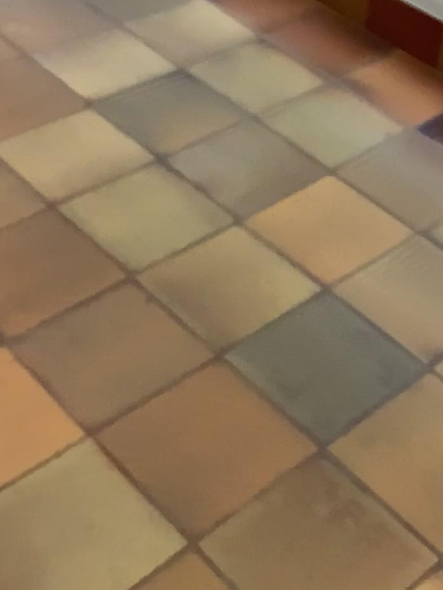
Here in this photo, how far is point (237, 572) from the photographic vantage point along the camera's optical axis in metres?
1.44

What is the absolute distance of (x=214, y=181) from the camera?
206 cm

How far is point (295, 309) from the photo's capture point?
1807 mm

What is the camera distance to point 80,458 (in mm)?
1576

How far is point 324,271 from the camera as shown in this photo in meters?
1.88

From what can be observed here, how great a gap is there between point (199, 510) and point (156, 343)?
338 mm

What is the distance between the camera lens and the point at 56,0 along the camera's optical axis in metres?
2.56

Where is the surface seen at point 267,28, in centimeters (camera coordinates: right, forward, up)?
(11, 251, 66)

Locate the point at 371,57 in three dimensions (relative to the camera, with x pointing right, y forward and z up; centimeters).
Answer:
(36, 244, 58)

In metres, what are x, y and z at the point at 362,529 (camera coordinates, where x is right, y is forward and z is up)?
(0.20, 1.49, -0.34)

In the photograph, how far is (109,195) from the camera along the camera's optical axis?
6.62 feet

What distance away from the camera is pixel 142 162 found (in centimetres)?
210

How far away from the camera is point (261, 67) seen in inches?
93.9
